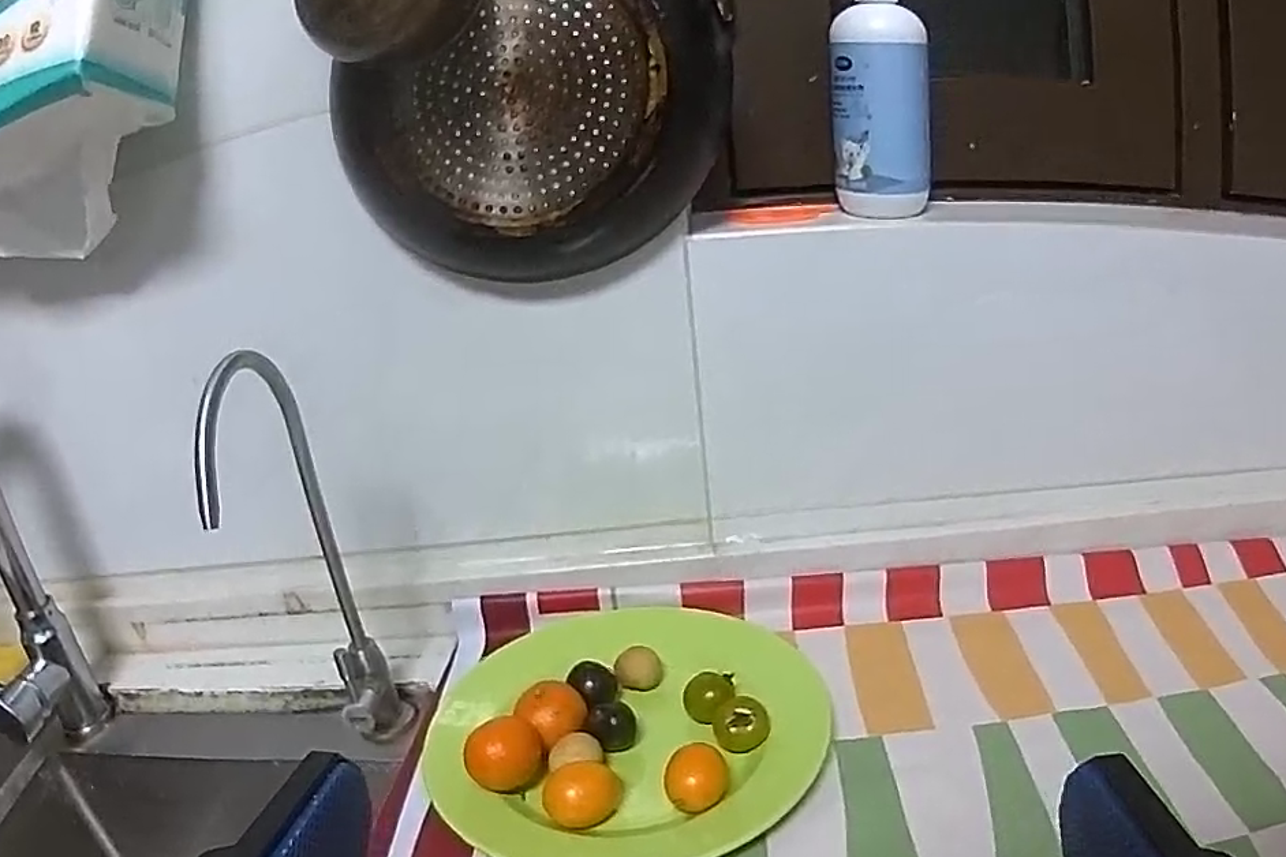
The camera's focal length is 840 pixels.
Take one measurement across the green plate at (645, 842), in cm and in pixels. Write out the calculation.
Real size ≈ 21.8 cm
Opposite edges: (421, 768), (831, 720)
Apparent size = √((831 − 421)² + (768 − 720)²) = 413 px
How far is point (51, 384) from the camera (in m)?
0.47
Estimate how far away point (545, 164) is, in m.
0.41
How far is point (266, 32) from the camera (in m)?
0.39
